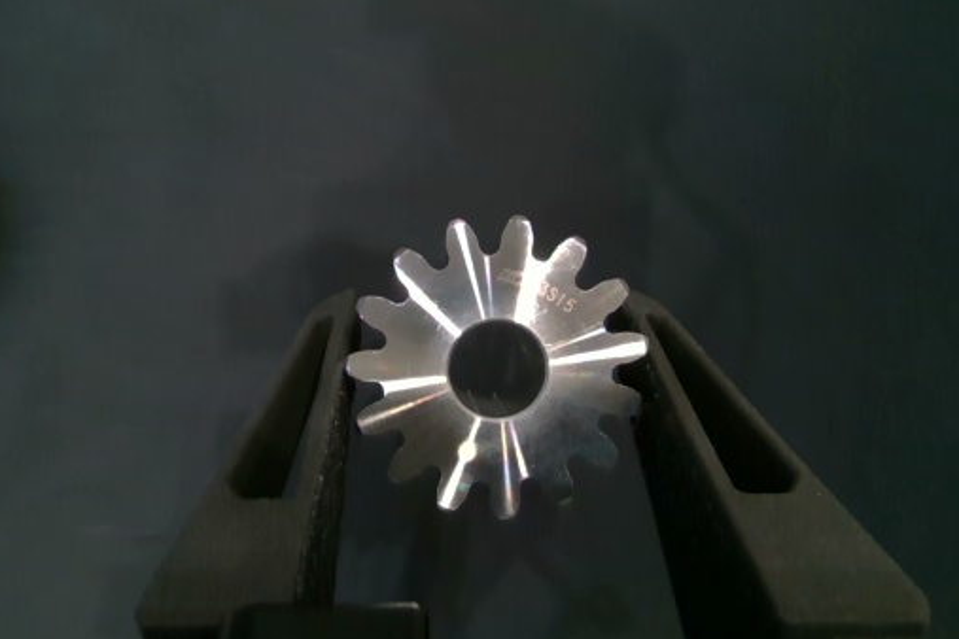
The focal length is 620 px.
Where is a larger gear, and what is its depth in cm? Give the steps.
Pixel: (475, 428)
Edges: (479, 481), (517, 217)
Span in the image = √((517 − 479)² + (481 − 217)²) = 267 px
True span ≈ 4.4 cm
Depth = focal length × true span / span in the image = 620 × 4.4 / 267 = 10.2 cm
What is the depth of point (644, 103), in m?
0.203
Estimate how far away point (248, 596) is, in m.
0.066
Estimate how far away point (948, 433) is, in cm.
23.3
